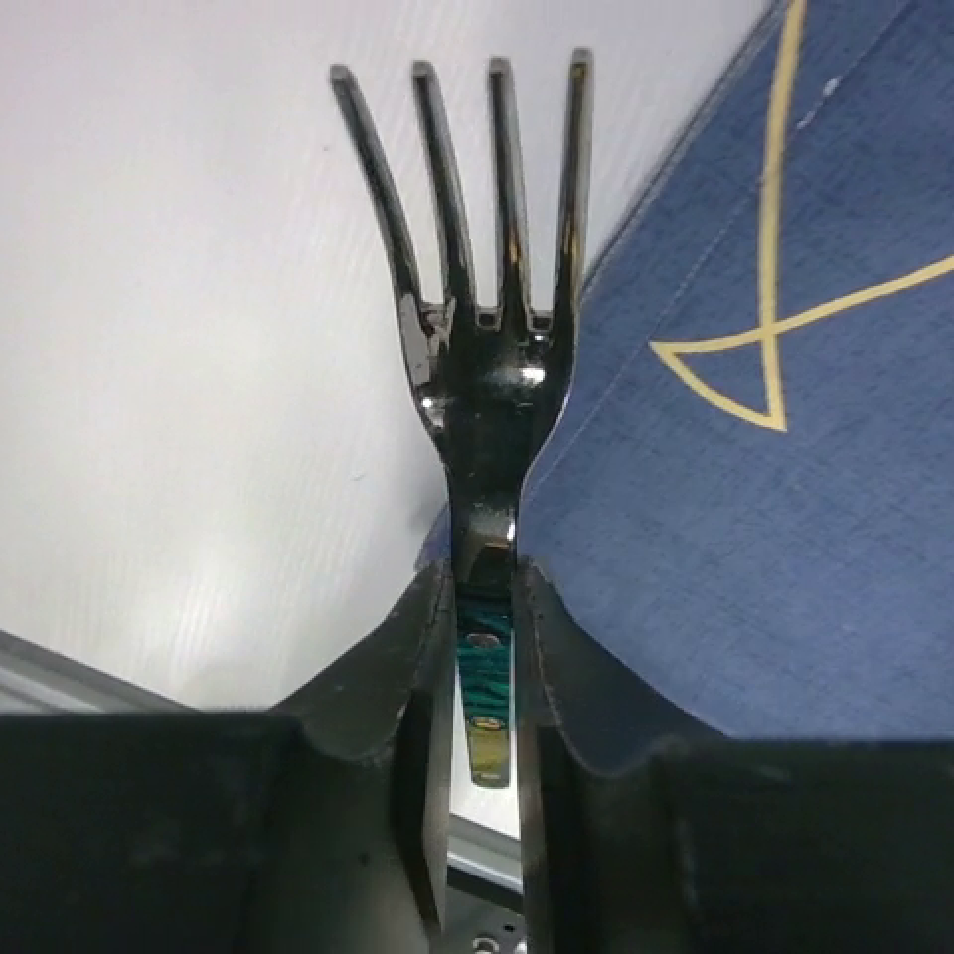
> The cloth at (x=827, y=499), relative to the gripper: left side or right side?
right
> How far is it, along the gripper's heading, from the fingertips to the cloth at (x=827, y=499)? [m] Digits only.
0.069
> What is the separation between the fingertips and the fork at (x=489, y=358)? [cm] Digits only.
4.6
